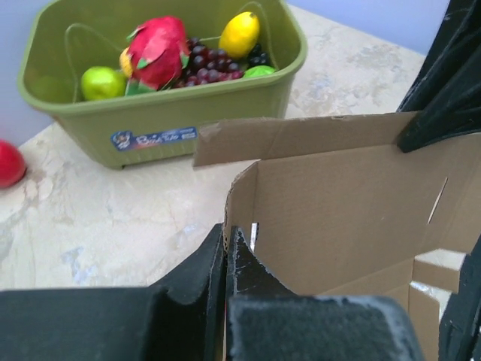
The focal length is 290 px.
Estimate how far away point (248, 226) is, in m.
0.171
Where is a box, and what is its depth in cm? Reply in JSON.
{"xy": [346, 208], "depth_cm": 20.6}
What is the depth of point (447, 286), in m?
0.298
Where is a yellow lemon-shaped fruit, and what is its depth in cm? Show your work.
Location: (239, 37)
Endpoints: (227, 53), (255, 15)
Span in pixels = √((255 − 227)² + (53 − 15)²) = 47 px
Actual span ≈ 8.2 cm
Depth = focal length × actual span / span in pixels = 290 × 8.2 / 47 = 50.6 cm
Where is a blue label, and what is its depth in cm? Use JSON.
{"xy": [124, 141], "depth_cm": 41.5}
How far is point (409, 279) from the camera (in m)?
0.306
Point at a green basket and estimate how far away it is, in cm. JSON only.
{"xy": [77, 35], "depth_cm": 50.2}
